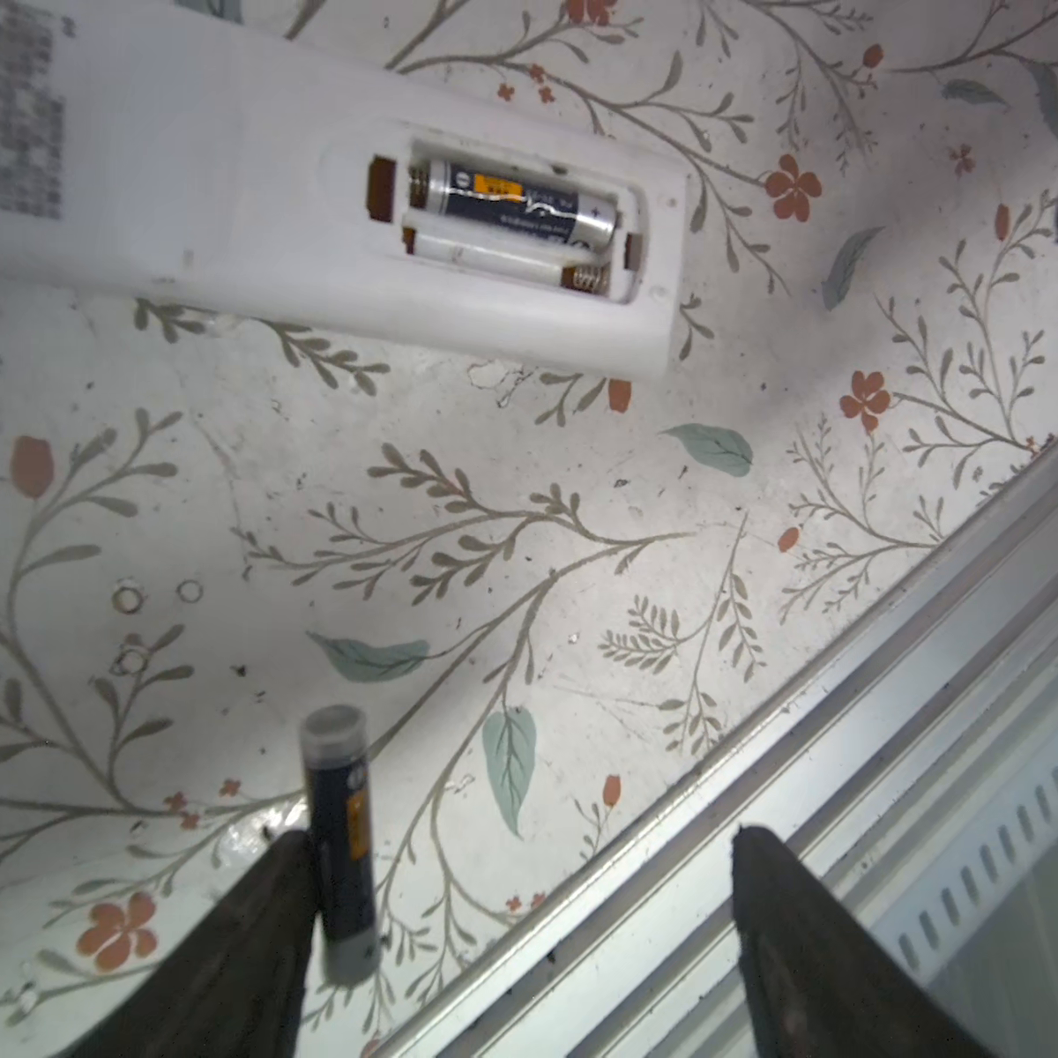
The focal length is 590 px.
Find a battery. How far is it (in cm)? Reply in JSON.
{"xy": [549, 214], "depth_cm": 13.0}
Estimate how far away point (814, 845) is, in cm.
19.5
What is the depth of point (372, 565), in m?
0.143
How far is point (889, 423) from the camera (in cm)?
19.1
